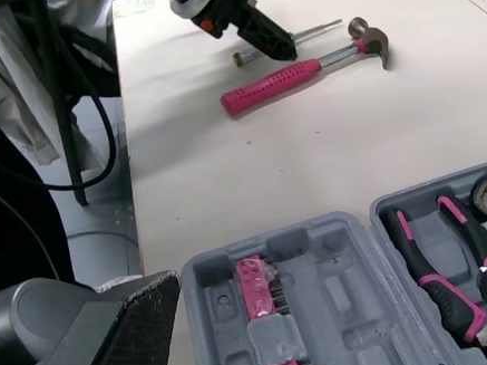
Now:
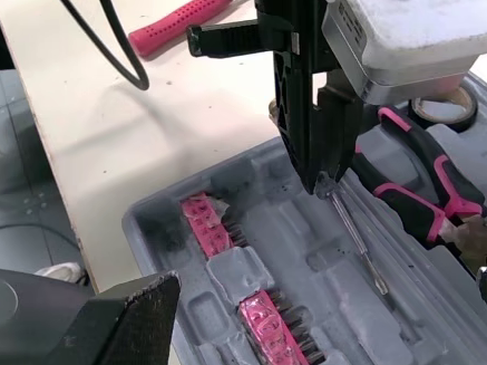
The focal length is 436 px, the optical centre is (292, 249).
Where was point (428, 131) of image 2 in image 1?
[484, 225]
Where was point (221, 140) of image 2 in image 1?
[285, 203]
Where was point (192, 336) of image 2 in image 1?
out of view
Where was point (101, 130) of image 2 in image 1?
[183, 178]
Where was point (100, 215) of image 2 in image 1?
[166, 259]
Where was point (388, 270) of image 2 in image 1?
[418, 363]
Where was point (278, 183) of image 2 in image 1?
[329, 255]
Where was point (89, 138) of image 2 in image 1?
[171, 185]
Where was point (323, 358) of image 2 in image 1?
out of view
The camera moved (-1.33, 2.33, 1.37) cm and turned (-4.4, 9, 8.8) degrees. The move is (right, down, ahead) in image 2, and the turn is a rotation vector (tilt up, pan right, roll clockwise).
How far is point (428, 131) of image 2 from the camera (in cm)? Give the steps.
Same point in image 1: (484, 225)
Lens distortion: small
Without the rotation = (484, 225) rotated by (4.4, -9, -8.8) degrees = (400, 171)
Disparity in y = 171 − 131 = 40 px
Pixels from centre = 171 − 249 = -78 px
Depth = (focal length × move down − pixels from centre × move ahead) ÷ disparity = (436 × 2.33 − (-78) × 1.37) ÷ 40 = (1015.88 − (-106.86)) ÷ 40 = 1122.74 ÷ 40 = 28.1 cm
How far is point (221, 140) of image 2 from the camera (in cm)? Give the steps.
Same point in image 1: (285, 203)
Lens distortion: small
Without the rotation = (285, 203) rotated by (4.4, -9, -8.8) degrees = (206, 175)
Disparity in y = 175 − 140 = 35 px
Pixels from centre = 175 − 249 = -74 px
Depth = (focal length × move down − pixels from centre × move ahead) ÷ disparity = (436 × 2.33 − (-74) × 1.37) ÷ 35 = (1015.88 − (-101.38)) ÷ 35 = 1117.26 ÷ 35 = 31.9 cm
